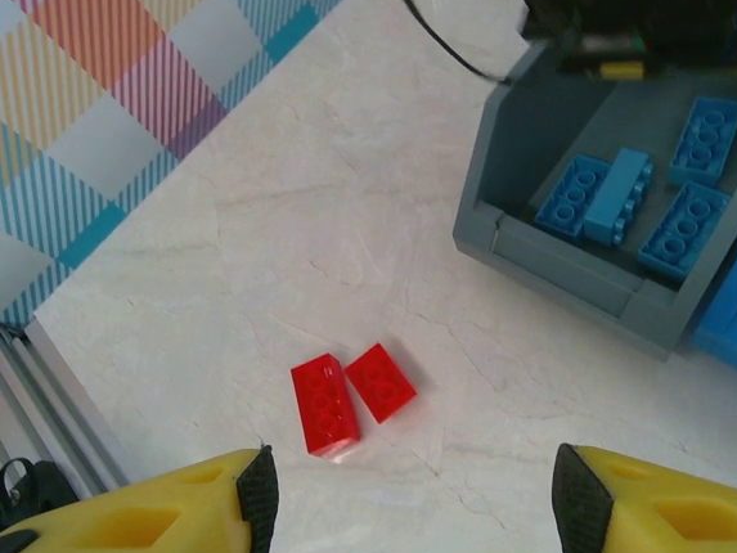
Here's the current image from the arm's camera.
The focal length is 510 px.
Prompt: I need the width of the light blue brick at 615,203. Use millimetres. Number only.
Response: 27

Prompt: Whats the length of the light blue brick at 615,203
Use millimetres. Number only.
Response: 68

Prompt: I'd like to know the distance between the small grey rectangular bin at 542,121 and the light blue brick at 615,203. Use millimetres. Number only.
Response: 74

